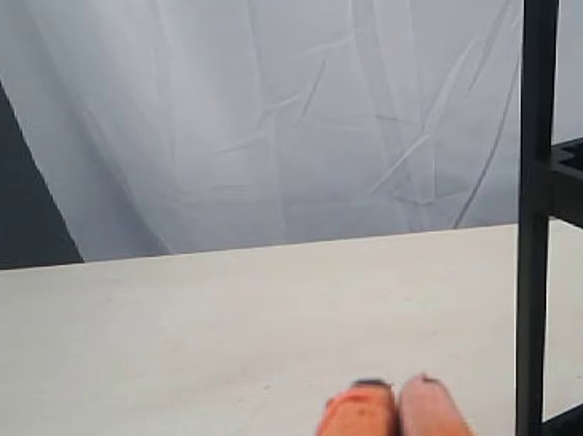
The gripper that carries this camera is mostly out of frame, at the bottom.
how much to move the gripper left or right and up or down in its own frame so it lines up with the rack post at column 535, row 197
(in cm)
6.3 cm to the right / 3.8 cm down
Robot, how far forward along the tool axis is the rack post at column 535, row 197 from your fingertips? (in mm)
228 mm
